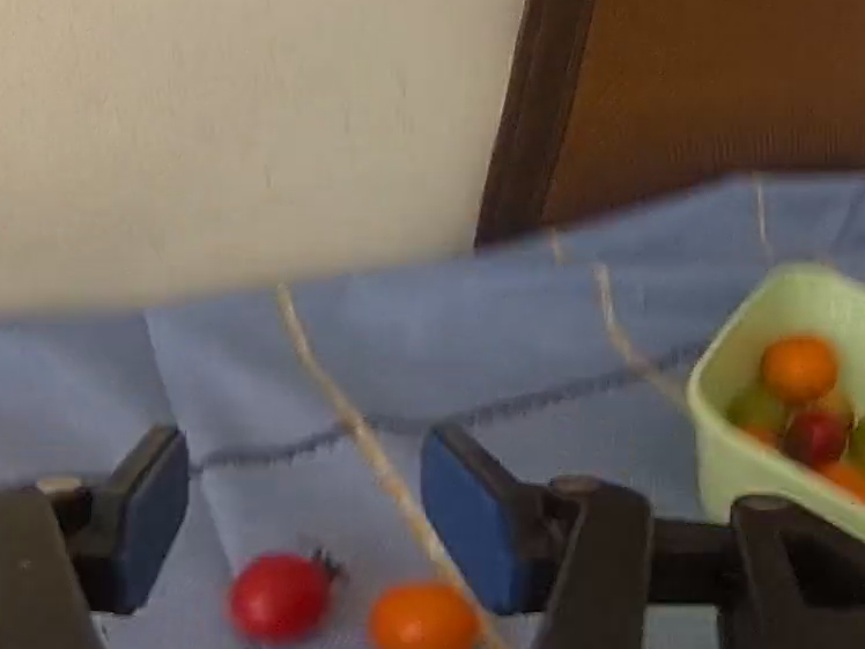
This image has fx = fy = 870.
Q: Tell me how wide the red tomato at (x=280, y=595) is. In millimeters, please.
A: Approx. 30 mm
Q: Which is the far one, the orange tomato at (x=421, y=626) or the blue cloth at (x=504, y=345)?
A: The blue cloth
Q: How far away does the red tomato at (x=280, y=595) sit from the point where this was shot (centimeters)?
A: Approx. 24.9 cm
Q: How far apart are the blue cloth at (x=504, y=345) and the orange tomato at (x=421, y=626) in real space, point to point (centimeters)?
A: Approx. 18.7 cm
